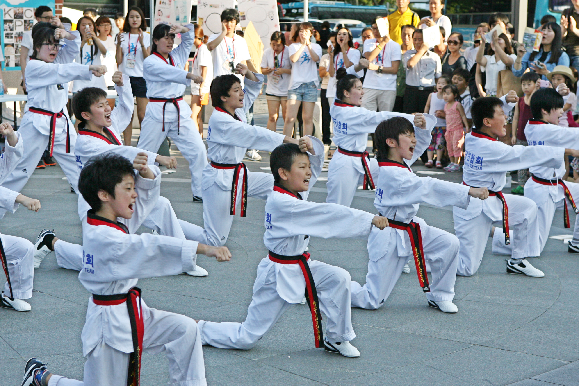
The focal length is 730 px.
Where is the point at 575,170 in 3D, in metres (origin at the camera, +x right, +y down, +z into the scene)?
(3.48, -0.28, 8.75)

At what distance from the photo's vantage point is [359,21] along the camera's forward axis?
27.7 m

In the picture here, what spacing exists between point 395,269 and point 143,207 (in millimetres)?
2002

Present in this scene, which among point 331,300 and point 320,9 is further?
point 320,9

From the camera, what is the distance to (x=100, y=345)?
337cm

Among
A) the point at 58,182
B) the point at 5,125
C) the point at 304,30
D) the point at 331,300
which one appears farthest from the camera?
the point at 304,30

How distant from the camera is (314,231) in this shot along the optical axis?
4.06 metres

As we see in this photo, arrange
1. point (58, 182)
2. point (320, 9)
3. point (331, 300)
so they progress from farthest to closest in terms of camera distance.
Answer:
point (320, 9), point (58, 182), point (331, 300)

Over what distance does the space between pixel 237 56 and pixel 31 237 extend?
5.46m

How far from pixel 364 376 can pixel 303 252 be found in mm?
781

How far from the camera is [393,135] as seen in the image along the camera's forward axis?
194 inches

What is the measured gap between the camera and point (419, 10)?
26.4 meters

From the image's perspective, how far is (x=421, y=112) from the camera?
11.3 metres

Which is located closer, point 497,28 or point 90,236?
point 90,236

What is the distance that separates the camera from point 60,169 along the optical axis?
10245mm

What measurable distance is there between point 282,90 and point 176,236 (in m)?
5.96

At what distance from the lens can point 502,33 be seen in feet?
32.0

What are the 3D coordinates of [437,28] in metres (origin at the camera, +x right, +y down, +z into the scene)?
(2.30, -2.56, 11.24)

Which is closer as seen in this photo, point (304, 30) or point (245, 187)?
point (245, 187)

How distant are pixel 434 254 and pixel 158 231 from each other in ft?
7.63

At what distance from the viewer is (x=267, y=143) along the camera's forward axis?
18.8 ft

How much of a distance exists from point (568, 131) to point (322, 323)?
2780 mm

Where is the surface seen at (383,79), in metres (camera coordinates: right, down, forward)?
(1.39, -1.69, 10.78)
